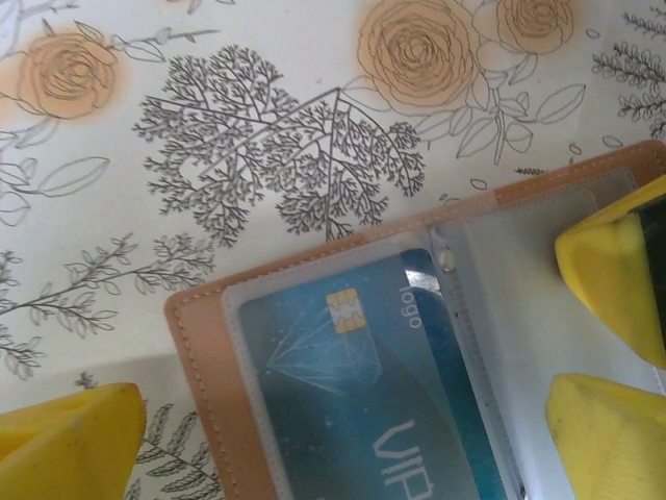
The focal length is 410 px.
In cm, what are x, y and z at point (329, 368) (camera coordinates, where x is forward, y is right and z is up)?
(10.7, -0.2, -3.1)

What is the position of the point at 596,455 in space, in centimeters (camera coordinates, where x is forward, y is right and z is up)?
(7.7, 5.0, -3.9)

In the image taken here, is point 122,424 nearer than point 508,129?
Yes

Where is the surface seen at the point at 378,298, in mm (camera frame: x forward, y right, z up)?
(111, 11, -13)

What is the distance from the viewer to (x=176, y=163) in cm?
11.9

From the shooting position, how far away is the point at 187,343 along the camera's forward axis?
114 mm

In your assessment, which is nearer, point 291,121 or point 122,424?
point 122,424

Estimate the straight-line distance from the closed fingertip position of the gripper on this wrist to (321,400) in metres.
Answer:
0.015

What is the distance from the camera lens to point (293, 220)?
120 millimetres

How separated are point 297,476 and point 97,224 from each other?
0.089 meters

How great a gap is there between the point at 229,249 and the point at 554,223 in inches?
3.87

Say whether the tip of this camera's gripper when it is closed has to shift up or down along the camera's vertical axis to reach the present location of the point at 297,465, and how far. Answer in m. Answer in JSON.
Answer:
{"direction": "down", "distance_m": 0.022}

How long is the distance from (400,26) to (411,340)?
0.097 m

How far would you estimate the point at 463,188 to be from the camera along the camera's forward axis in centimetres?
12.5

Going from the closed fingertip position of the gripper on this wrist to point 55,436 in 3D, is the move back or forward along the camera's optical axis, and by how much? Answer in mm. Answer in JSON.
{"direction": "back", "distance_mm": 25}

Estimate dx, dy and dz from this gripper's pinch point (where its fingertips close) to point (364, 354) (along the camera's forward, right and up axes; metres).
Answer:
(0.015, 0.006, 0.007)

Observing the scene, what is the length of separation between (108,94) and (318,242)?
0.076 metres

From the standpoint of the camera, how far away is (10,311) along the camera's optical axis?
0.112 m

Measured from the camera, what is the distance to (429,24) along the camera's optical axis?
0.129 m

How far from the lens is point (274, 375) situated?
108mm

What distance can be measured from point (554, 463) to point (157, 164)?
142mm

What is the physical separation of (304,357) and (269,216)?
1.65 inches

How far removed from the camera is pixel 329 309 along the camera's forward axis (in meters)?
0.109

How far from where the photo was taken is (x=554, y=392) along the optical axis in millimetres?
91

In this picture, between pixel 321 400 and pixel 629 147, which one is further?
pixel 629 147
